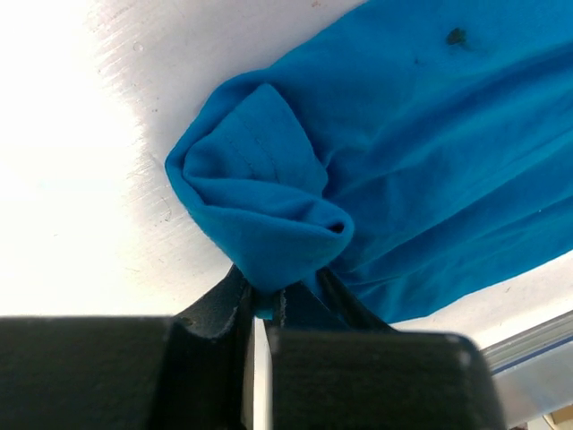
Q: Let me know the depth of the spot at pixel (351, 62). Report lengths in centimeters.
A: around 10.6 cm
Q: Let me know the depth of the spot at pixel (80, 46). Report lengths in centimeters.
A: around 9.2 cm
Q: Let me know the depth of the spot at pixel (474, 49). Report lengths in centimeters.
A: around 11.0 cm
Q: Let me know the depth of the spot at pixel (158, 186). Report lengths in centimeters.
A: around 12.8 cm
